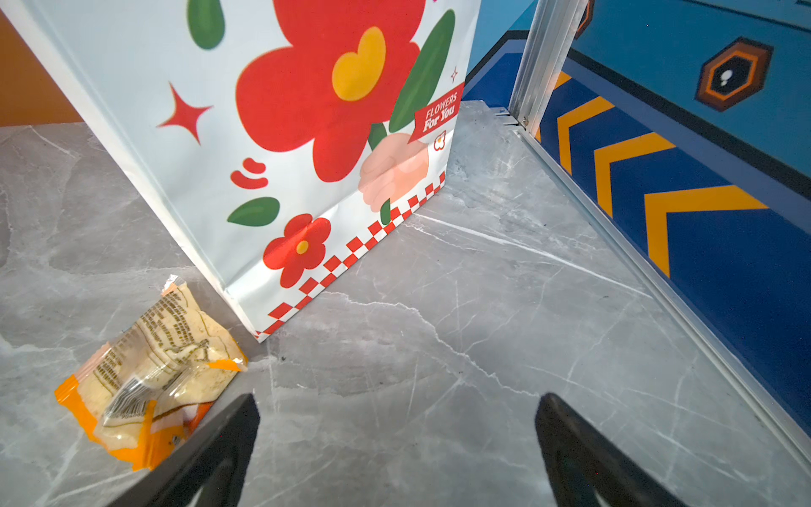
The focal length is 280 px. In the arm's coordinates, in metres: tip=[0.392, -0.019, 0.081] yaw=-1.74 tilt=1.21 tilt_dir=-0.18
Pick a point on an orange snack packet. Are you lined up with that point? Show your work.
Orange snack packet: at (153, 377)
Spot straight below the gripper: (390, 451)
Error right in the image: about -0.115 m
Error up in the image: about 0.024 m
Image right, in the arm's axes = (cos(yaw), sin(yaw)) = (cos(-1.74), sin(-1.74)) = (-0.168, -0.986)
Image up, in the arm's axes = (-sin(yaw), cos(yaw)) = (0.986, -0.168)
Move = error right * image right + error up * image up = -0.115 * (-0.168, -0.986) + 0.024 * (0.986, -0.168) = (0.043, 0.109) m
New position = tip + move = (0.392, -0.019) + (0.043, 0.109) = (0.435, 0.090) m
Distance to move = sqrt(0.043^2 + 0.109^2) = 0.117 m
Lined up (within 0.02 m)? 0.117 >= 0.02, so no
